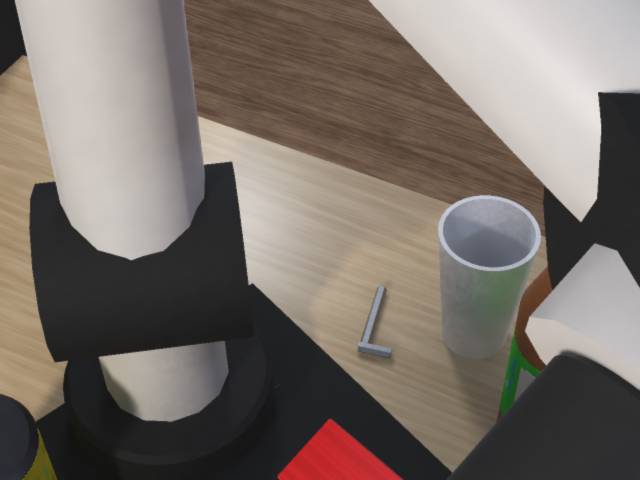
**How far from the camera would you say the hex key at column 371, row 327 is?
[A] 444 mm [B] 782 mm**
B

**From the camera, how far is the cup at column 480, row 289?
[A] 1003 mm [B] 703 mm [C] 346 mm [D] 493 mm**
B

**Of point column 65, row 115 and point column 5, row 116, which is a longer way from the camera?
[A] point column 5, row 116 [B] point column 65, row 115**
A

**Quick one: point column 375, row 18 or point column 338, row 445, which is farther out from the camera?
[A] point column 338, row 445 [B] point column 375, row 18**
B

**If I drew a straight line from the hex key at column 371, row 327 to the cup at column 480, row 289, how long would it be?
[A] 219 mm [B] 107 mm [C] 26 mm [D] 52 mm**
B

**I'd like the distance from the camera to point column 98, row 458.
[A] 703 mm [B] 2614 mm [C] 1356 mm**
A

